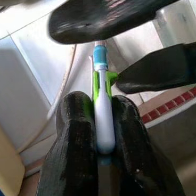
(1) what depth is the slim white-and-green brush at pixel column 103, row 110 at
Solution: around 8.3 cm
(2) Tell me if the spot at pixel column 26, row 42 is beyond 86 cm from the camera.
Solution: no
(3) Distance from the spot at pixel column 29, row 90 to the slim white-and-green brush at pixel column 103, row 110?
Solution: around 41.9 cm
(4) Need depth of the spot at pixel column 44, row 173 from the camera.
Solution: around 6.0 cm
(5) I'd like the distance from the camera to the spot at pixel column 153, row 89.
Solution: around 15.5 cm
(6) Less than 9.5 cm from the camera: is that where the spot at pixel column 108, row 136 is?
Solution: yes
